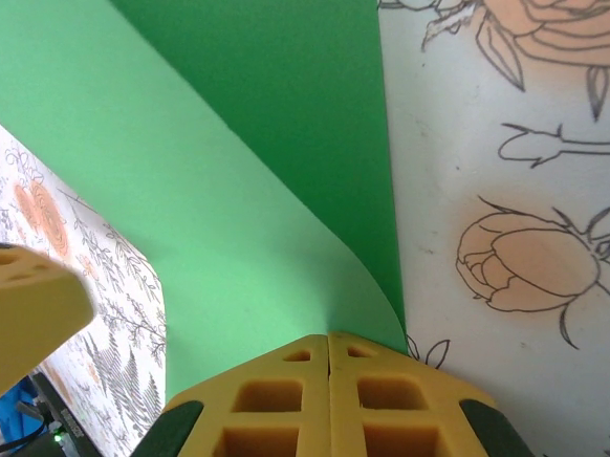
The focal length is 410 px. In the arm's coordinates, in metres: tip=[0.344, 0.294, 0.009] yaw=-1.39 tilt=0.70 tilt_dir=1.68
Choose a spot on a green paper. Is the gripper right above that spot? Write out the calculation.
Green paper: pixel (270, 35)
Where the gripper would land: (334, 352)
Offset right in the picture: about -0.007 m
Offset up in the picture: about 0.067 m
Picture right, in the arm's axes = (cos(yaw), sin(yaw)) = (cos(-1.39), sin(-1.39)) = (0.180, -0.984)
Picture up, in the arm's axes = (-sin(yaw), cos(yaw)) = (0.984, 0.180)
Move = offset right * picture right + offset up * picture up = -0.007 * (0.180, -0.984) + 0.067 * (0.984, 0.180) = (0.065, 0.019) m
Target = tip + move = (0.344, 0.294) + (0.065, 0.019) = (0.409, 0.313) m
Distance to move = sqrt(0.065^2 + 0.019^2) = 0.068 m
Lined up (within 0.02 m)? 0.068 >= 0.02, so no
